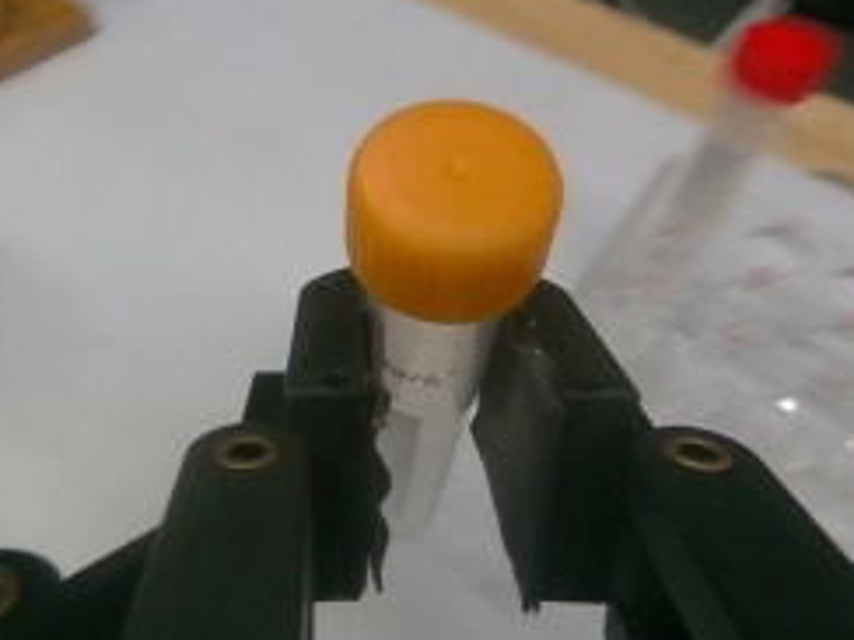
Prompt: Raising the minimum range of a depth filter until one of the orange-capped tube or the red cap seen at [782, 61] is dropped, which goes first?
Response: The orange-capped tube.

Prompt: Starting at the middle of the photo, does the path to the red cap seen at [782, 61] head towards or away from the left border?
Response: Away from.

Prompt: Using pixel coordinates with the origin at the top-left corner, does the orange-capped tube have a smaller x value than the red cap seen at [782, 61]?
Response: Yes.

